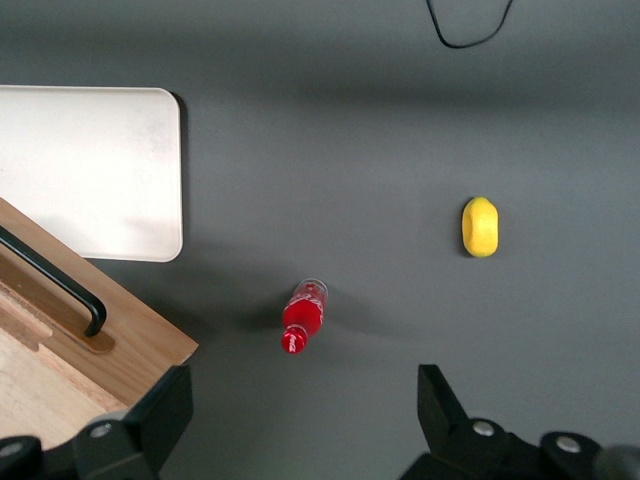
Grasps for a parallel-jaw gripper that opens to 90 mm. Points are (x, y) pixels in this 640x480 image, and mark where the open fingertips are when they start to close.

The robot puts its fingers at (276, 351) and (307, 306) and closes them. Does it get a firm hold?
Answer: Yes

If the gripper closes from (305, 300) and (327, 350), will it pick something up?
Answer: No

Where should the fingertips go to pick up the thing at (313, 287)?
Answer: [[271, 318], [325, 341]]

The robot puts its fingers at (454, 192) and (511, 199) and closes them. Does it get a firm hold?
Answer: No

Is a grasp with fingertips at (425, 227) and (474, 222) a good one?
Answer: No

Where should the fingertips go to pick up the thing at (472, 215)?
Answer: [[457, 226], [499, 226]]

